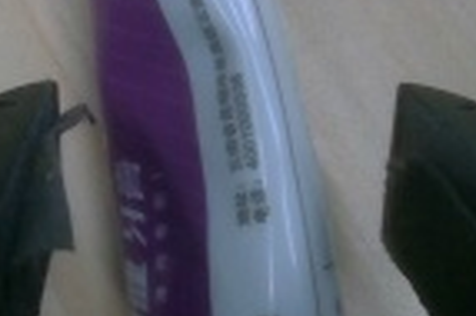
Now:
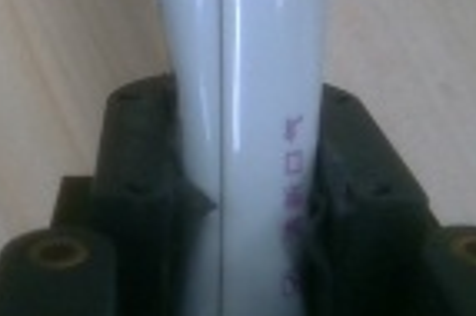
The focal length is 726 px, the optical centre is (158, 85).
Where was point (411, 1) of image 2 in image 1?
out of view
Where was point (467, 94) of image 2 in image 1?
out of view
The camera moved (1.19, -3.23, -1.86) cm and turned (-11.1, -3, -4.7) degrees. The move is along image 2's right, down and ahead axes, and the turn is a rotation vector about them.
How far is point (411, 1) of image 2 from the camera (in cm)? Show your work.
Same point in image 1: out of view, so can't triangulate
Depth ≈ 14.9 cm
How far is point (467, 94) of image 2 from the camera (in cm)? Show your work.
Same point in image 1: out of view, so can't triangulate
Depth ≈ 14.8 cm
